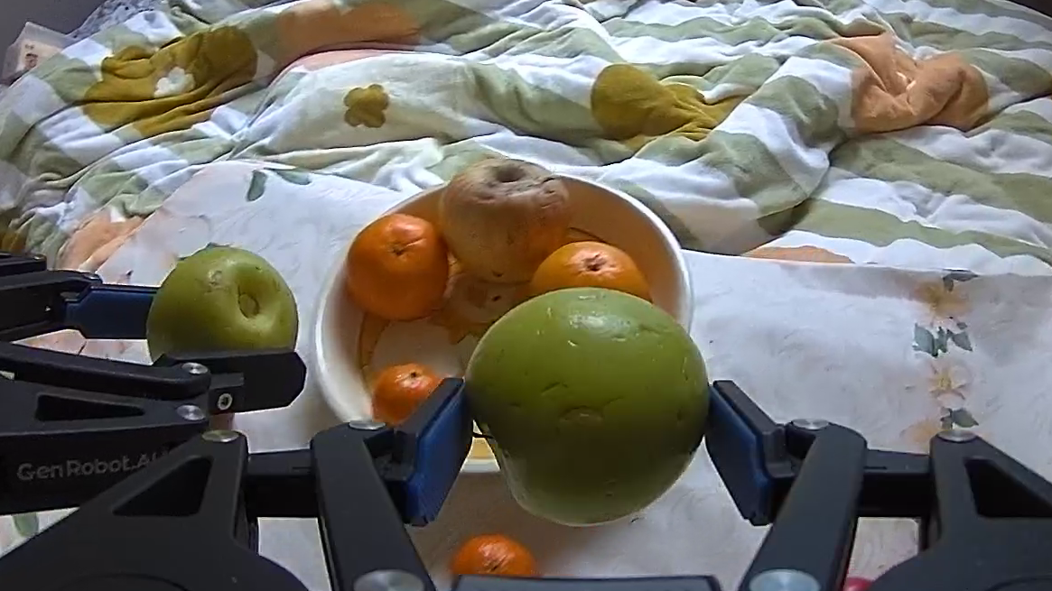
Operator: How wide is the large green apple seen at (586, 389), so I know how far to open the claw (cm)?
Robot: 4.2 cm
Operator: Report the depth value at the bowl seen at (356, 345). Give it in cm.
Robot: 34.3 cm
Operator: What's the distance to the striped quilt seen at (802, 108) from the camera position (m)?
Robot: 0.712 m
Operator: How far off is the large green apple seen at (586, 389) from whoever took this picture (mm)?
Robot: 113 mm
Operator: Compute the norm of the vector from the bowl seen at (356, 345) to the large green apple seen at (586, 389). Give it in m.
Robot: 0.262 m
